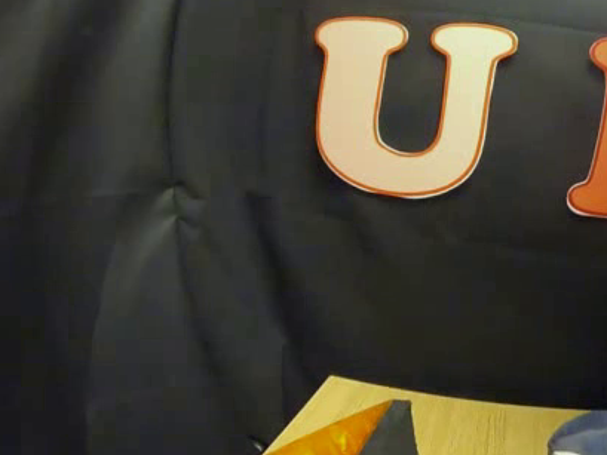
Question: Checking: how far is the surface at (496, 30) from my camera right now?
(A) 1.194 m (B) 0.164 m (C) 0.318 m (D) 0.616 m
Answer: (D)

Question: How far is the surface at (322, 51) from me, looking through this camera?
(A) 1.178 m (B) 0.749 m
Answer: (B)

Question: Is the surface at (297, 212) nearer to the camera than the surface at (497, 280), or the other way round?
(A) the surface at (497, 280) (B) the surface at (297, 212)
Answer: (A)

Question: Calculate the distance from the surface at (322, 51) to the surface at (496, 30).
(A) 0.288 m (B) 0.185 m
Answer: (A)

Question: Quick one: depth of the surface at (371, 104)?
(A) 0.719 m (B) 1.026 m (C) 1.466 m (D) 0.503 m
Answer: (A)

